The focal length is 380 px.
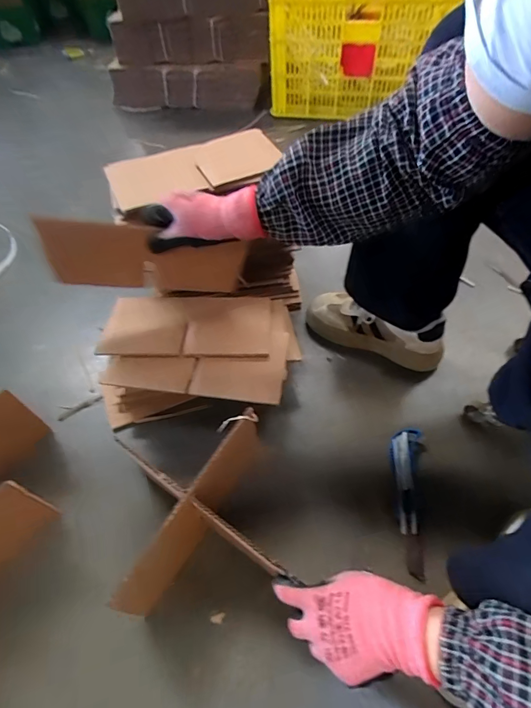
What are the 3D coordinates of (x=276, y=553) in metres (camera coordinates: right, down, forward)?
(0.014, 0.253, 0.484)

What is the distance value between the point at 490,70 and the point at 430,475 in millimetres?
473

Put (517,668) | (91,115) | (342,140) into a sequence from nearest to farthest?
(517,668), (342,140), (91,115)

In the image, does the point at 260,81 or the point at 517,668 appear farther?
the point at 260,81

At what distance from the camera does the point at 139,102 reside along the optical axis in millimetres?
1375

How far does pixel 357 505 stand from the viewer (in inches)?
21.08

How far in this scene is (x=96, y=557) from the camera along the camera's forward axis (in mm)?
525

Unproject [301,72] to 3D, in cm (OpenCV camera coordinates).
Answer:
(11.7, -90.2, 122.5)

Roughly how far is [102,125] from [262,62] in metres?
0.595

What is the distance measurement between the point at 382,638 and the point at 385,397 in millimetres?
387

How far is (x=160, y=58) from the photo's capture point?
4.388ft

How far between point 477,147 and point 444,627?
375 millimetres

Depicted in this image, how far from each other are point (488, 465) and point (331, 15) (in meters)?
1.284

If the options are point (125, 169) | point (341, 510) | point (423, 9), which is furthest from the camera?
point (423, 9)

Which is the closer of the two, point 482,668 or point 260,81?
point 482,668

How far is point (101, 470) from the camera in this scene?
0.604m

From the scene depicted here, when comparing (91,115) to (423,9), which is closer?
(423,9)

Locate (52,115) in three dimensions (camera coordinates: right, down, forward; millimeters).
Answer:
(-728, -816, 1306)

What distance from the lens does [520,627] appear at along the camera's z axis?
0.261 metres

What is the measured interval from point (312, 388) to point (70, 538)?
428 mm

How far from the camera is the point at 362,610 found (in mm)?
324

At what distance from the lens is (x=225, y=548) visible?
506mm

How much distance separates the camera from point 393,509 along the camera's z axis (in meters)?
0.532
